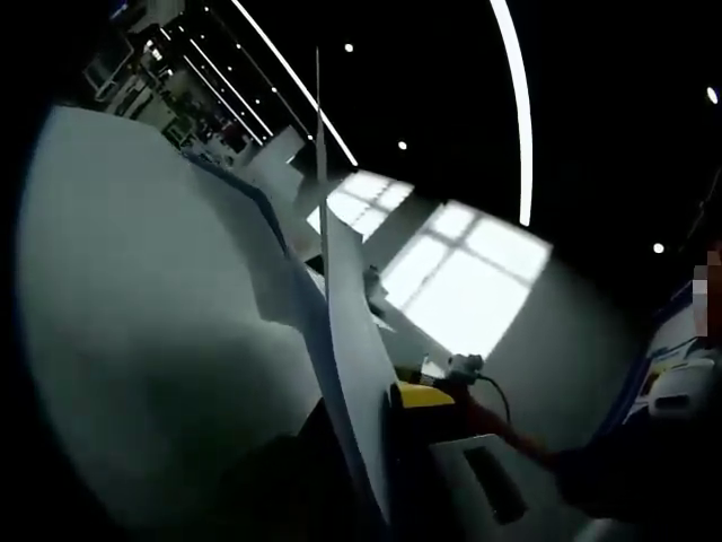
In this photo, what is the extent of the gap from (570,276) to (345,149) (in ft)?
13.845

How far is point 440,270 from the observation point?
9.798ft

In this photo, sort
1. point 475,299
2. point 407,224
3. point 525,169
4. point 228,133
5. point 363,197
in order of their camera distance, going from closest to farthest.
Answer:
point 525,169
point 475,299
point 407,224
point 363,197
point 228,133

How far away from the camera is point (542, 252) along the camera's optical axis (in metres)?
2.529

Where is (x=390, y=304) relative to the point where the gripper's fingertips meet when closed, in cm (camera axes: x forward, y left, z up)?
(289.0, -13.1, -36.5)

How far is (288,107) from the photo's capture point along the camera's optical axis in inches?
161.29

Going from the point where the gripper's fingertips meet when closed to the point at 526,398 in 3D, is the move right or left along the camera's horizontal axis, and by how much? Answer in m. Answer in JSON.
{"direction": "right", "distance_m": 1.490}

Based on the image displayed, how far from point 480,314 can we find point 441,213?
164.5cm

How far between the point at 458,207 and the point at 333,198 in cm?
257.7

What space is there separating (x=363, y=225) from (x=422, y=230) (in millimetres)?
1045

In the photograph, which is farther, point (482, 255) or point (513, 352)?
point (482, 255)

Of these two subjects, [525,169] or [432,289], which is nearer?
[525,169]

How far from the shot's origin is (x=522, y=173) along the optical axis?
1791mm

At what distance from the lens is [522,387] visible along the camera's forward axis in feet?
6.305

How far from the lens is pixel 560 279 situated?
2274mm

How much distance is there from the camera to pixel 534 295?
2.339 metres

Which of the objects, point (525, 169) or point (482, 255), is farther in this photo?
point (482, 255)

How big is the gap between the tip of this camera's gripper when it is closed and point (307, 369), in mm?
135

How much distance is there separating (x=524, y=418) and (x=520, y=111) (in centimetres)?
277.0

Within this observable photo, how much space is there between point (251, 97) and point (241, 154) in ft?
5.687

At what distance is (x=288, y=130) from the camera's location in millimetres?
4718

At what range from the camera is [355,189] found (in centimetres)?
453.8

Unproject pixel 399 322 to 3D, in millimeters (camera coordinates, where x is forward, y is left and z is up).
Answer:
(2854, -233, -617)

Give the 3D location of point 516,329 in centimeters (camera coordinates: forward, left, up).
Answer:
(225.8, -148.2, -63.0)

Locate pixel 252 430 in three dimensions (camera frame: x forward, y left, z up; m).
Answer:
(0.097, 0.072, -0.090)

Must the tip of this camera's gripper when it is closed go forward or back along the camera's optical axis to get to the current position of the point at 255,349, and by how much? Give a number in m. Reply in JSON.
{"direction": "forward", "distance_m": 0.054}

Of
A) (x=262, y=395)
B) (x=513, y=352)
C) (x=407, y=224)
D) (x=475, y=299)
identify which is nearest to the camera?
(x=262, y=395)
